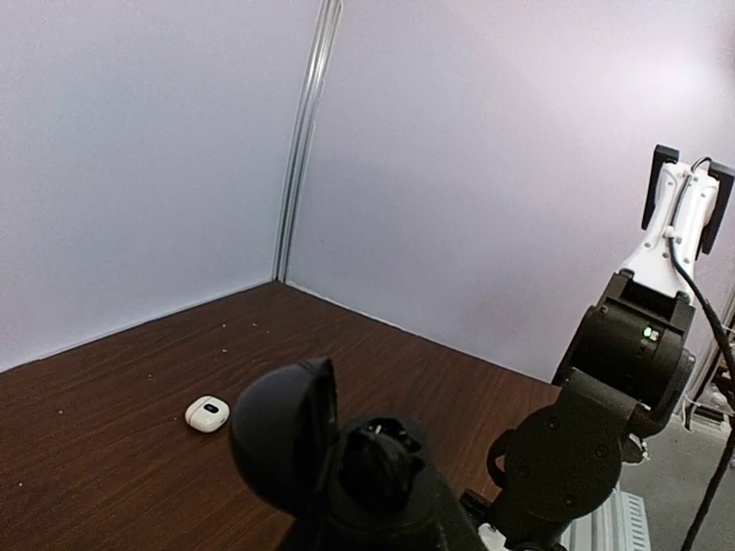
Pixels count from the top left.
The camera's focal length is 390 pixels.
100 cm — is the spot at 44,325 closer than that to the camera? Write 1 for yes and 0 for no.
1
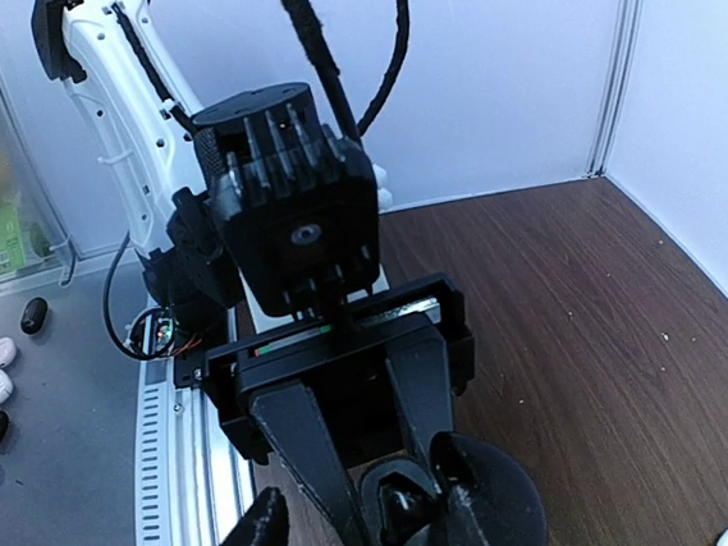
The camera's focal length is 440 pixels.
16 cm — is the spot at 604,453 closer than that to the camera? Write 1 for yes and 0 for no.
0
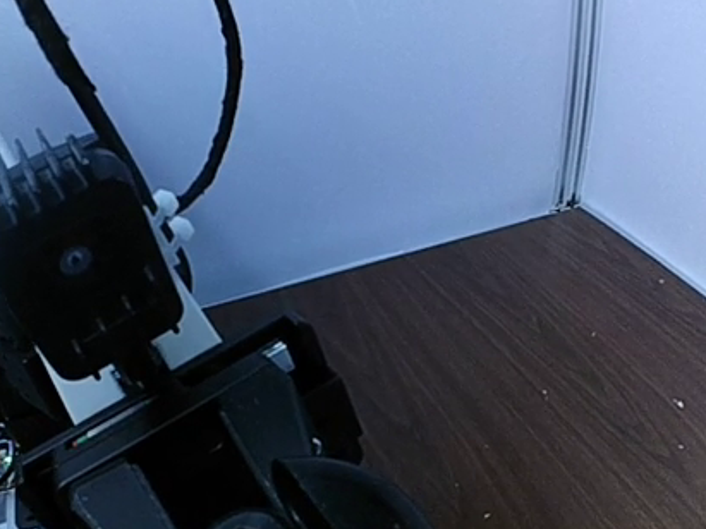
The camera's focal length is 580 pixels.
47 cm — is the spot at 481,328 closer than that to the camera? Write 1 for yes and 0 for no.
0
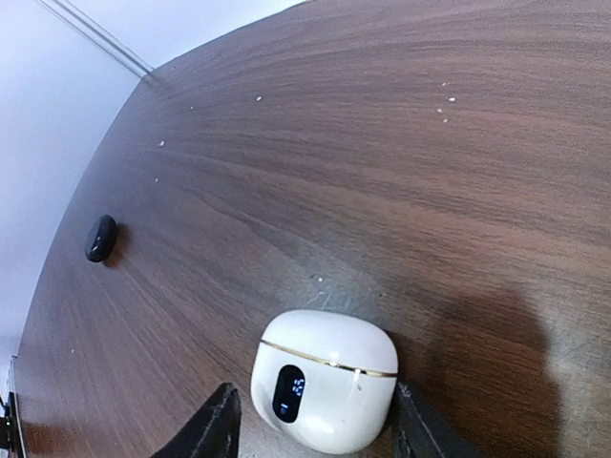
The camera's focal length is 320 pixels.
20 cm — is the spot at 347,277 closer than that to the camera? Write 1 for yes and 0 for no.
1
